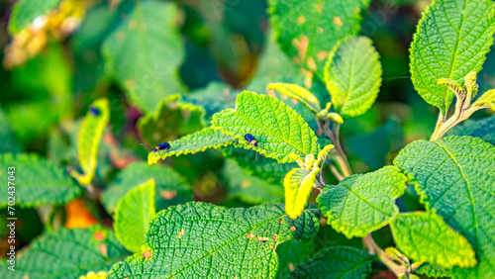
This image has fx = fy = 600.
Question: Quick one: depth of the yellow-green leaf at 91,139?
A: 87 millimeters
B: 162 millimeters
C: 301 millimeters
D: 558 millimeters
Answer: C

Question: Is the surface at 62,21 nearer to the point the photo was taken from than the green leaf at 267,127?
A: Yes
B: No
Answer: B

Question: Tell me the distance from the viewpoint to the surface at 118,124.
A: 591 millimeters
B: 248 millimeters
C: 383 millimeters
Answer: C

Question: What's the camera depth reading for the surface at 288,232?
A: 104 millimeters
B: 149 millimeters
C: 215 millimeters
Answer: C

